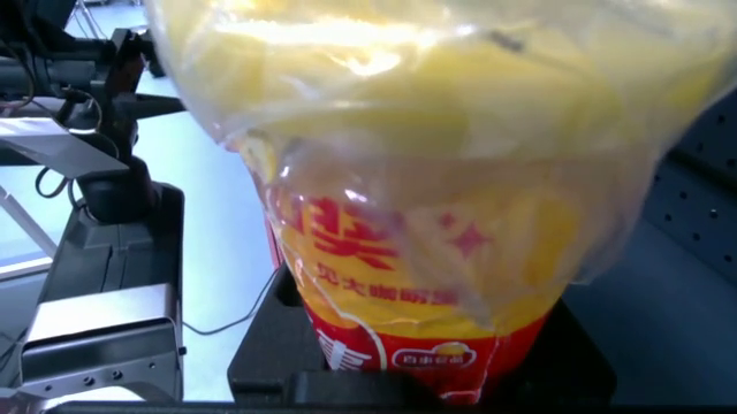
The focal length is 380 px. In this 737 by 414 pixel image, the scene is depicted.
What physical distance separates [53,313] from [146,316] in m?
0.096

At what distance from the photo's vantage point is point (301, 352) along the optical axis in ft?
0.253

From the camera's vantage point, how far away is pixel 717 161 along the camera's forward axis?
255 millimetres

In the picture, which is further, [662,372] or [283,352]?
[662,372]

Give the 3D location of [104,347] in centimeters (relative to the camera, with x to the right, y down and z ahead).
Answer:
(-26.2, 14.3, 36.9)

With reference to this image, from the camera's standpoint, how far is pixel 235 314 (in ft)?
3.681

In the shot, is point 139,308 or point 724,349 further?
point 139,308

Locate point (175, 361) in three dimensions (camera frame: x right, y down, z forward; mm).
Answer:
(-198, 162, 383)

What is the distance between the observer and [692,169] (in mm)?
270

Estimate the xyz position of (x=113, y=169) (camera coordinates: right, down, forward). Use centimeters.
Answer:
(-27.5, -3.8, 40.2)

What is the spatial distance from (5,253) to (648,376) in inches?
68.32

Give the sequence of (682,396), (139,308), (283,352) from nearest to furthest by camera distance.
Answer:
(283,352), (682,396), (139,308)

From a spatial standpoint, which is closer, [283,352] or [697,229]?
[283,352]

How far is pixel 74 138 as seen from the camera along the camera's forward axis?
359mm

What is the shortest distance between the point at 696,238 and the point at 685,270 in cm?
2.5

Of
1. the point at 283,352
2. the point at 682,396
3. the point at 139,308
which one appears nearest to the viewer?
the point at 283,352

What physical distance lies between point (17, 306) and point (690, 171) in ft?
5.356

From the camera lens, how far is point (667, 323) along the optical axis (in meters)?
0.264

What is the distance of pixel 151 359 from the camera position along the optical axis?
379 millimetres

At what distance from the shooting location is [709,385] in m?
0.234

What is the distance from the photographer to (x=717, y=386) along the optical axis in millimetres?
234

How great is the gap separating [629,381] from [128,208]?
20.08 inches
